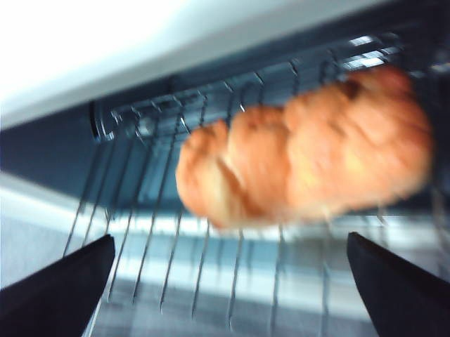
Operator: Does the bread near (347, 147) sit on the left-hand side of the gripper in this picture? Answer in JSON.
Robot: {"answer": false}
